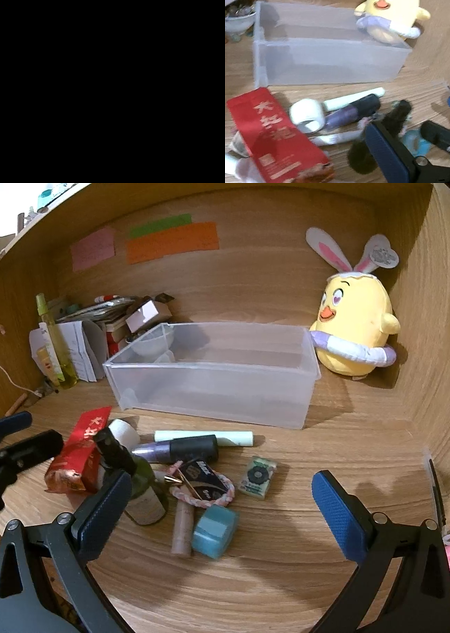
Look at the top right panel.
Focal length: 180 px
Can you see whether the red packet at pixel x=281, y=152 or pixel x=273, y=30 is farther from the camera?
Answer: pixel x=273, y=30
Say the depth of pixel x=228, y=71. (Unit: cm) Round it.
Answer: 24cm
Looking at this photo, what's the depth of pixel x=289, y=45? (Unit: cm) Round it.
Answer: 20cm
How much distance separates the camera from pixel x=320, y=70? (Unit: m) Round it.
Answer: 0.25m
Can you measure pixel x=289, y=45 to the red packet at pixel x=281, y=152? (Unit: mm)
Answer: 122mm
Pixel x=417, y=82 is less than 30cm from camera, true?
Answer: nope
